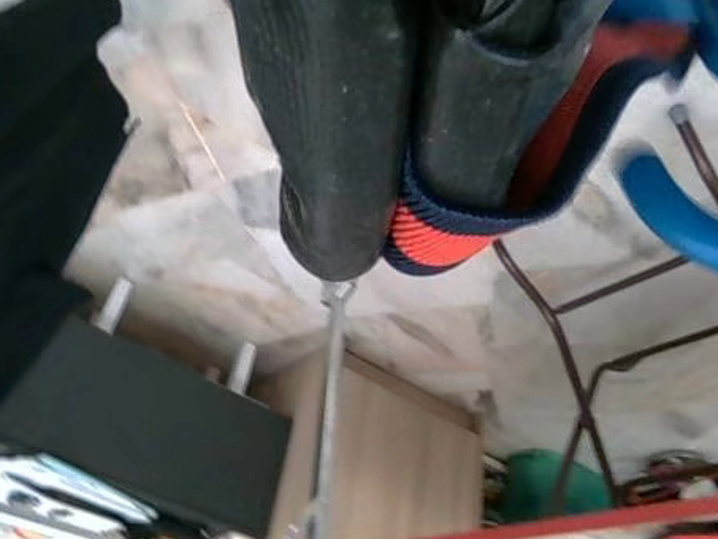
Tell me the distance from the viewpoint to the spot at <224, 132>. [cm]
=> Somewhere near 121.3 cm.
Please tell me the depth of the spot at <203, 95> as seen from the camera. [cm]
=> 115.4 cm, roughly.
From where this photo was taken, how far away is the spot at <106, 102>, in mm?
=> It's 924 mm away.
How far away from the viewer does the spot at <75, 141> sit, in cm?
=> About 87.2 cm from the camera.
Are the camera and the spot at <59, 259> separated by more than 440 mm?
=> Yes
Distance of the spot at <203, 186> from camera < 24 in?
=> No
